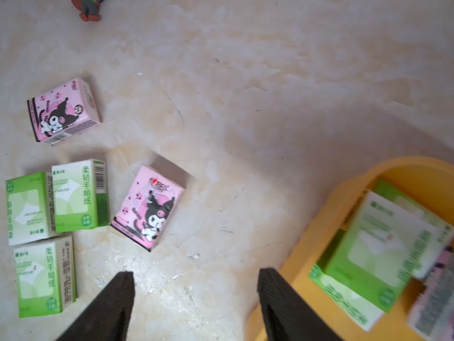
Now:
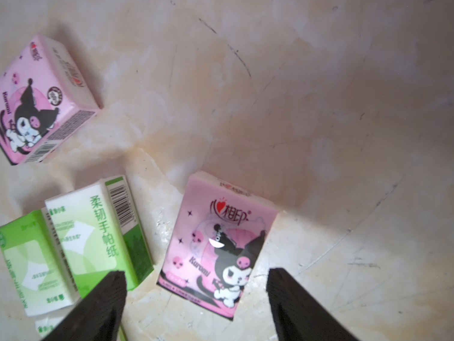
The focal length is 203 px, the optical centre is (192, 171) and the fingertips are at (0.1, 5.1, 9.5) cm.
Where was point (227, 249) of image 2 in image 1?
[153, 205]
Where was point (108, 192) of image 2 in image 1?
[94, 166]
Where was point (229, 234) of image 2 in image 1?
[156, 196]
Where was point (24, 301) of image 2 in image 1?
[11, 233]
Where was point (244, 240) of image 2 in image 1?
[163, 200]
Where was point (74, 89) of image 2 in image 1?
[89, 109]
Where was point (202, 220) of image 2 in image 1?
[143, 187]
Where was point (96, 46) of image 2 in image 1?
[107, 90]
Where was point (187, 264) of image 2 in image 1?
[130, 211]
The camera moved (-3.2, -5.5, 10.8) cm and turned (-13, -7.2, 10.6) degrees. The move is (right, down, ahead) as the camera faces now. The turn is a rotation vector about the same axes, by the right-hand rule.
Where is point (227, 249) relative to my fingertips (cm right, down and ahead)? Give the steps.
Same point in image 1: (153, 205)
Lens distortion: small
Without the rotation = (153, 205) rotated by (13, 7.2, -10.6) degrees = (182, 163)
Parallax in y = 163 - 249 = -86 px
Pixels from centre = 163 - 171 = -8 px
Depth = (focal length * move down - pixels from centre * move ahead) / parallax = (203 * (-5.5) - (-8) * 10.8) / (-86) = (-1116.5 - (-86.4)) / (-86) = -1030.1 / (-86) = 12.0 cm
Right of the camera ≈ 2.0 cm
Down from the camera ≈ 4.3 cm
From the fingertips = (right, down, depth) - fingertips = (2.0, 4.3, 12.0) - (0.1, 5.1, 9.5) = (1.9, -0.8, 2.5) cm
If I closed now, would that point be between the fingertips? no
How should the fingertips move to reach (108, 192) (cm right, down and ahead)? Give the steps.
Same point in image 1: (94, 166)
Lens distortion: small
Without the rotation = (94, 166) rotated by (13, 7.2, -10.6) degrees = (119, 136)
Parallax in y = 136 - 192 = -56 px
Pixels from centre = 136 - 171 = -35 px
Depth = (focal length * move down - pixels from centre * move ahead) / parallax = (203 * (-5.5) - (-35) * 10.8) / (-56) = (-1116.5 - (-378)) / (-56) = -738.5 / (-56) = 13.2 cm
Right of the camera = (x - centre x) * depth / focal length = (108 - 192) * 13.2 / 203 = -5.5 cm
Down from the camera = (y - centre y) * depth / focal length = (192 - 171) * 13.2 / 203 = 1.4 cm
From the fingertips = (right, down, depth) - fingertips = (-5.5, 1.4, 13.2) - (0.1, 5.1, 9.5) = (-5.6, -3.7, 3.7) cm
If I closed now, would that point be between the fingertips? no
